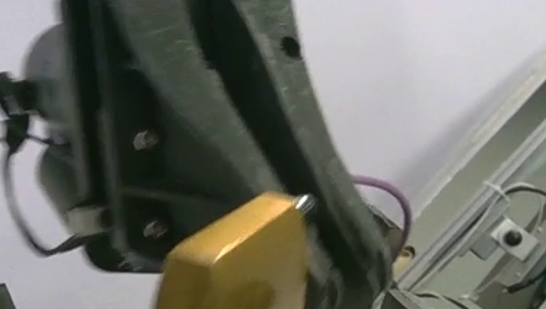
The distance of the surface at [5, 298] from the surface at [195, 274] is about 58 millimetres.
In the real scene, the surface at [136, 287] and the surface at [353, 165] are separated by 359 millimetres, point to point.
A string stretched from the surface at [134, 152] to the surface at [220, 126] would measure 39 millimetres.
The picture puts the surface at [136, 287] at a depth of 847 millimetres.
The surface at [195, 274] sits 105 millimetres from the camera.
